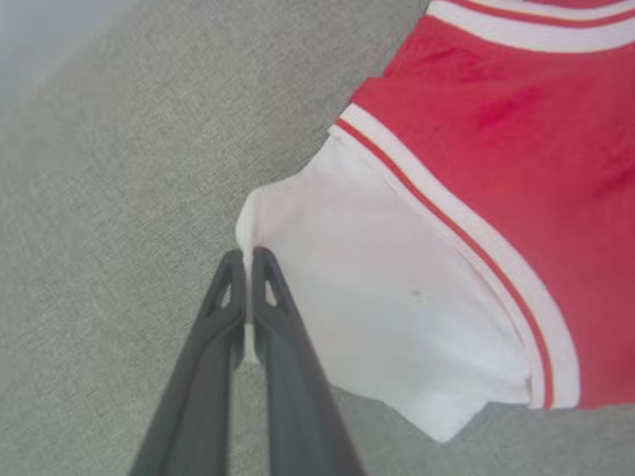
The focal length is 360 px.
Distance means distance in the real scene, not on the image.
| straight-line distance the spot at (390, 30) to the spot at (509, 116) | 0.076 m. |
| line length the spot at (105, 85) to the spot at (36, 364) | 0.173 m. |
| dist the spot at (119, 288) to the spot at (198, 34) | 0.156 m. |
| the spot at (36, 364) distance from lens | 0.178 m. |
